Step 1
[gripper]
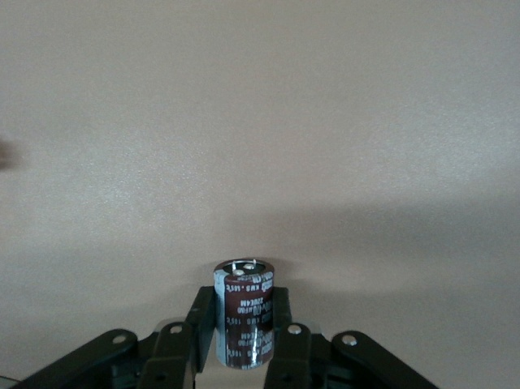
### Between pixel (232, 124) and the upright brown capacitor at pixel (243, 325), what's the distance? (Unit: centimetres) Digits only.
11.0

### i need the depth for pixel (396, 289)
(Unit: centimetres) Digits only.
18.2

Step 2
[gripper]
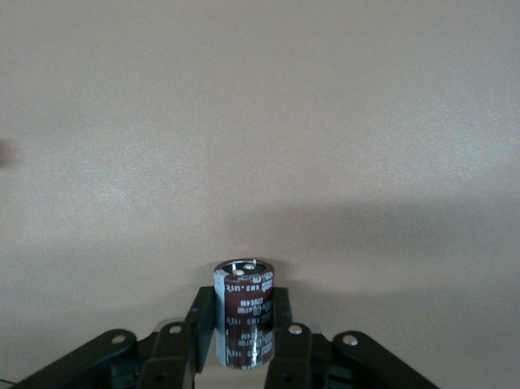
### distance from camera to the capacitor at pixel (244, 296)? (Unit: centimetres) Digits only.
14.5

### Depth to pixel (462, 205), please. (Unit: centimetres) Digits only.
17.8

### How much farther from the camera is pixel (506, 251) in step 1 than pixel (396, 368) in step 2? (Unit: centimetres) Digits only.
8.7

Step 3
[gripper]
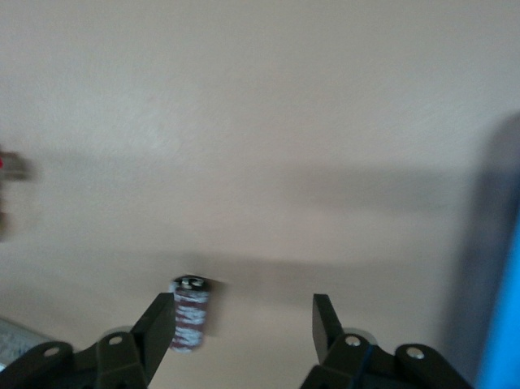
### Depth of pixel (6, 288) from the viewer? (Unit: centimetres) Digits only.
25.4

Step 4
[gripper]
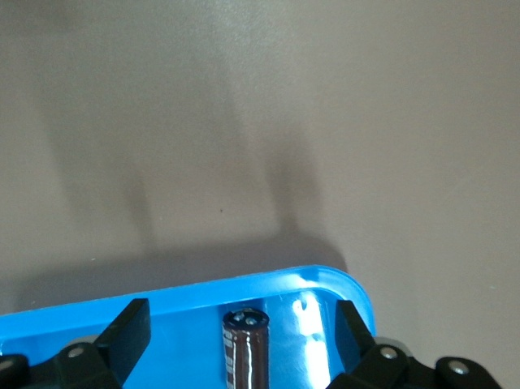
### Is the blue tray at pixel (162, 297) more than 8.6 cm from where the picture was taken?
Yes.

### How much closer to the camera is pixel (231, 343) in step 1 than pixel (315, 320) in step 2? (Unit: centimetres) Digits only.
3.1

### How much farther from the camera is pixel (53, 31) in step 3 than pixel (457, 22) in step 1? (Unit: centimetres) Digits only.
3.9

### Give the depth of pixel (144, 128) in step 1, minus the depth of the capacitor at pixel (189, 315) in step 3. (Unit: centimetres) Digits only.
-3.5

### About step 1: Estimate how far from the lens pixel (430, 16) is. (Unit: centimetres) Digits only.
18.5

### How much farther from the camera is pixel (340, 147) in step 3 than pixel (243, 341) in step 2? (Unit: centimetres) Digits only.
8.0

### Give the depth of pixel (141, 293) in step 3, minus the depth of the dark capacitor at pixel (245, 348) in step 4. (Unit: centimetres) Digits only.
6.4

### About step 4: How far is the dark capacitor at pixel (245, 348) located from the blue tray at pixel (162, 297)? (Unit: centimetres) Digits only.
5.8

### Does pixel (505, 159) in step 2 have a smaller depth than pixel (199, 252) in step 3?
Yes.

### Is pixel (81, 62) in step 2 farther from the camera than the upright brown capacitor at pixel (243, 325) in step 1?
Yes.

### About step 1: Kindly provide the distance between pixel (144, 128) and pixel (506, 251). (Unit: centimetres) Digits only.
22.3

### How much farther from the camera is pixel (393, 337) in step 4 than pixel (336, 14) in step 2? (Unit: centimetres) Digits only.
4.0

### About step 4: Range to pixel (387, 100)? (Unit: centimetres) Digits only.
20.3

